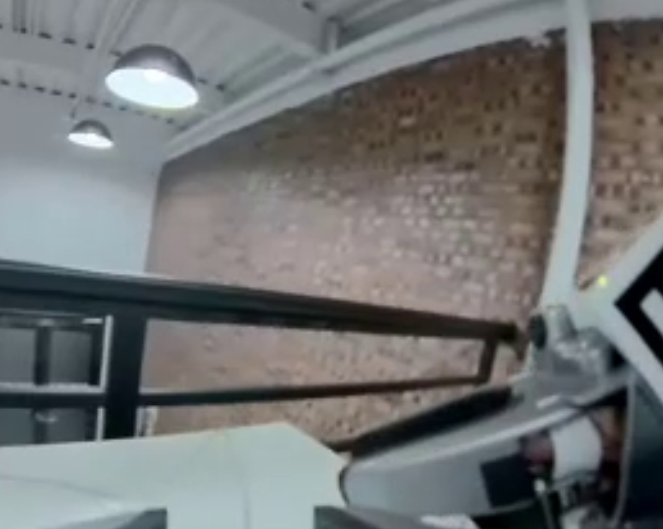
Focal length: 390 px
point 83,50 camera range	3275 mm
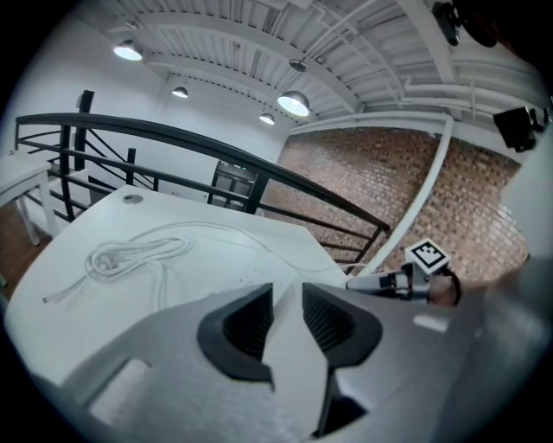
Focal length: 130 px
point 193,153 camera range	3712 mm
